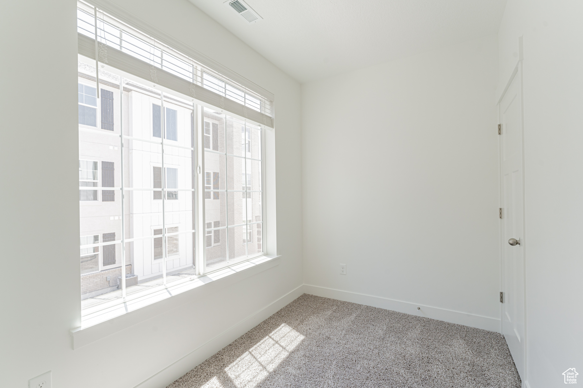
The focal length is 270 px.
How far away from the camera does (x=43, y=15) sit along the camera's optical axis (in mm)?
1271

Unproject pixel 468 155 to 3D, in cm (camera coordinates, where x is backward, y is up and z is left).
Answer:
(-254, 37, -167)

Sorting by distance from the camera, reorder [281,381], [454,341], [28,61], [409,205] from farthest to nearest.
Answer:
[409,205] > [454,341] > [281,381] > [28,61]

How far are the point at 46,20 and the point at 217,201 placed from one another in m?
1.49

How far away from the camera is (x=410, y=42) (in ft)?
8.38

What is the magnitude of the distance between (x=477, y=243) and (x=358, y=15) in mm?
2267

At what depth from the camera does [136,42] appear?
1.69 metres

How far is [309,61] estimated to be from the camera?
115 inches

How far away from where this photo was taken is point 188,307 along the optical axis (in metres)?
1.93

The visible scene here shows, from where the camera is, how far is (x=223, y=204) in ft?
7.94

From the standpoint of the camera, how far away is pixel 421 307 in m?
2.75

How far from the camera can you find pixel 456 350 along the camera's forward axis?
214cm

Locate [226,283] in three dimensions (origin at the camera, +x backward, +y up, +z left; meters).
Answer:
(-2.22, -0.74, 0.54)

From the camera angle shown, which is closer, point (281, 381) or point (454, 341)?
point (281, 381)

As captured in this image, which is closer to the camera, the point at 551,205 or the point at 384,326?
the point at 551,205

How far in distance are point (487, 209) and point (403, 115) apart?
1.20 metres

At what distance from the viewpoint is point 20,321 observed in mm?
1172

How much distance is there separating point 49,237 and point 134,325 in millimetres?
699

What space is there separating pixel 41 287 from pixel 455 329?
9.94 feet

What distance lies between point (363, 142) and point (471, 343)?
83.5 inches

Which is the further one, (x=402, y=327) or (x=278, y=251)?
(x=278, y=251)

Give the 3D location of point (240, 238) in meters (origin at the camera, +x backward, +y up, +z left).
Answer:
(-2.64, -0.44, 0.50)

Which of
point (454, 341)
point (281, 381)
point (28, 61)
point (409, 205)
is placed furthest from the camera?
point (409, 205)
